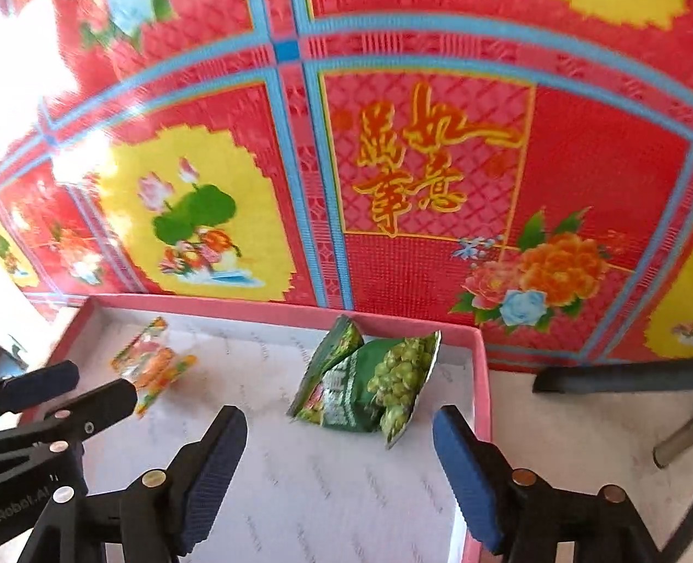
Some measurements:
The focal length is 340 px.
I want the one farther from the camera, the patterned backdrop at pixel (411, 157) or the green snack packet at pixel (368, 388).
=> It's the green snack packet.
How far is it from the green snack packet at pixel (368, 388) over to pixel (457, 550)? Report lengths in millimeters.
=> Looks like 86mm.
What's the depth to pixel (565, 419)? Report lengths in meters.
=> Around 0.145m.
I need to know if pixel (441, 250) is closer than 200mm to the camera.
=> Yes
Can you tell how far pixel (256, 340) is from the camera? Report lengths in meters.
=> It's roughly 0.198m from the lens.
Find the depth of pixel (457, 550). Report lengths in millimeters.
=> Maybe 103mm.
